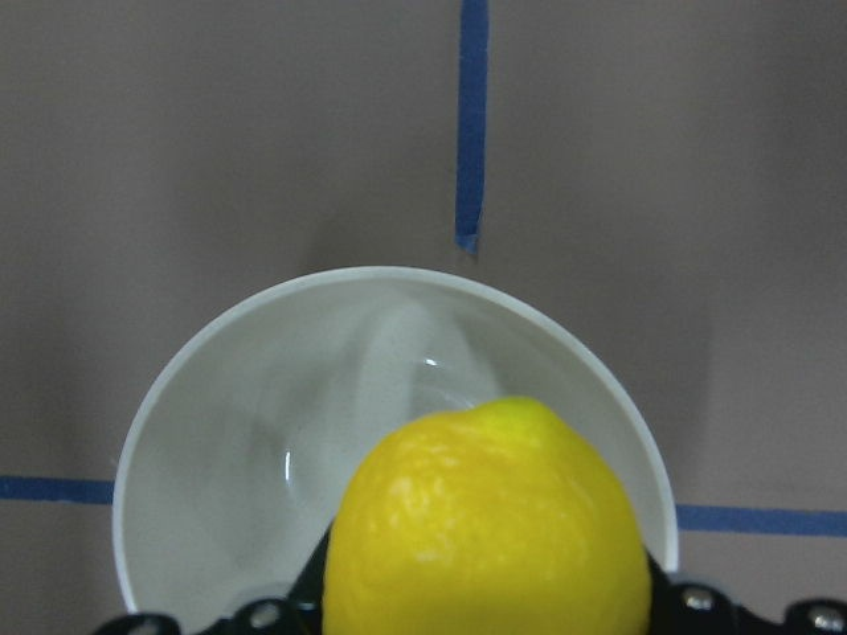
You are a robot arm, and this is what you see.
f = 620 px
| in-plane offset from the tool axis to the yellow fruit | 0.0 centimeters right / 2.3 centimeters up |
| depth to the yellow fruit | 11.5 centimeters |
